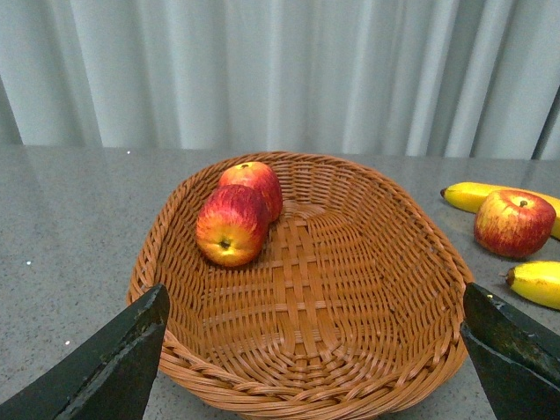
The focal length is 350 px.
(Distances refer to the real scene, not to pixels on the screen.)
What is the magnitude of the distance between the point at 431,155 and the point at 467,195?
24.3 cm

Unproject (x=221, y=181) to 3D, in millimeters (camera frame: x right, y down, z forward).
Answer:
(-61, -29, 367)

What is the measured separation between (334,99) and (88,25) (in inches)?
16.57

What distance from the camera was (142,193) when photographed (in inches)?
19.45

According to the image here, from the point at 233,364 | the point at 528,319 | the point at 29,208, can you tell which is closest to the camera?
the point at 528,319

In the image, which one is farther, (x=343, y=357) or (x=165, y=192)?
(x=165, y=192)

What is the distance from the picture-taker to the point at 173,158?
61.1 cm

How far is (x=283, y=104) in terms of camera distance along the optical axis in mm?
623

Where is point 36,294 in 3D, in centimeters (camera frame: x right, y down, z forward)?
(-21.9, 7.6, 31.2)

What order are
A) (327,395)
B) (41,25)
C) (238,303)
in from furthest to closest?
1. (41,25)
2. (238,303)
3. (327,395)

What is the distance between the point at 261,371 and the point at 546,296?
0.258 m

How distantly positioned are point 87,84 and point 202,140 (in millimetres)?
219

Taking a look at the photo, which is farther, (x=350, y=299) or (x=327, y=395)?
(x=350, y=299)

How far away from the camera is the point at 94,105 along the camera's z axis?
0.615 m

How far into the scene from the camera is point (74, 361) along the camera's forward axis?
6.8 centimetres

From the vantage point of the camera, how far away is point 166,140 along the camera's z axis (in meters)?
0.689

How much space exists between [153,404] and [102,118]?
0.552 meters

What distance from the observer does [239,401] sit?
0.159m

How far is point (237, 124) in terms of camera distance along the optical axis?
26.76 inches

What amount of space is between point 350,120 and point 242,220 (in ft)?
1.324

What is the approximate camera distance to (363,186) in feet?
1.318

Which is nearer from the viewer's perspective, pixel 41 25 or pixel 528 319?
pixel 528 319

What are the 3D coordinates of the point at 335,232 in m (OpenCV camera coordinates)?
(0.062, 0.024, 0.389)
